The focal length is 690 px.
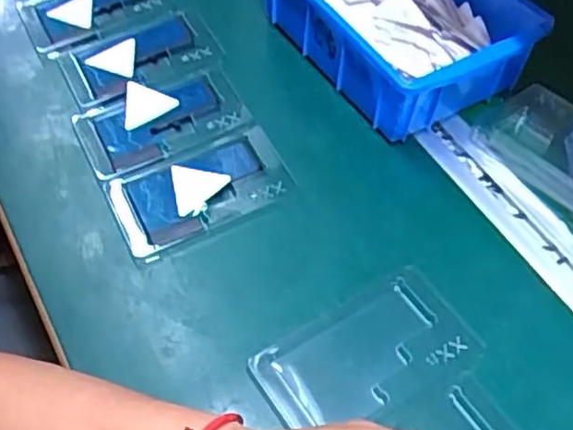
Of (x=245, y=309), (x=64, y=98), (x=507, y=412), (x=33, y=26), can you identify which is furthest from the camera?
(x=33, y=26)

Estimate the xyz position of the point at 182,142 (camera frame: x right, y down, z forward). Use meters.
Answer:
(-0.081, -0.056, 0.534)

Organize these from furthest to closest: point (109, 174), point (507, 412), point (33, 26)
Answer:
point (33, 26)
point (109, 174)
point (507, 412)

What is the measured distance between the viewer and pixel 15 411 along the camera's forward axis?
0.355 metres

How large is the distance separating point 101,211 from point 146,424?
19.4 centimetres

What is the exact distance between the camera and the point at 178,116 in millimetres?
547

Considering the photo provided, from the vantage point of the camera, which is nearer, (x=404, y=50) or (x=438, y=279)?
(x=438, y=279)

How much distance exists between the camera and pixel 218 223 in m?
0.484

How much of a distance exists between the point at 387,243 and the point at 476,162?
0.112m

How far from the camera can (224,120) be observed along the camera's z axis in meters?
0.536

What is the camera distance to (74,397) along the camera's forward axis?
1.204 feet

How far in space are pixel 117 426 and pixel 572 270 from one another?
31.4 cm

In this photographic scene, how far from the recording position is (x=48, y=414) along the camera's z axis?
1.157 feet

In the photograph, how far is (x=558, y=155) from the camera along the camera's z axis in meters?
0.533

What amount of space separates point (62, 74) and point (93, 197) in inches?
5.58

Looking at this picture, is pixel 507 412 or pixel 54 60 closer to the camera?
pixel 507 412

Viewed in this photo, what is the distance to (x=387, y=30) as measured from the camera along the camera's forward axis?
21.79 inches

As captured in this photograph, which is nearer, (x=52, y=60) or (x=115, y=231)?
(x=115, y=231)

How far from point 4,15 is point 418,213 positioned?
0.423m

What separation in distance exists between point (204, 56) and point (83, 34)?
0.118m

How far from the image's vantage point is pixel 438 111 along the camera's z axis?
1.731ft

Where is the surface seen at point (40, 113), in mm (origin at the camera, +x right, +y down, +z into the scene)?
(-202, -84, 561)

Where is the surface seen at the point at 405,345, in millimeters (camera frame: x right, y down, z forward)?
(73, 80, 430)
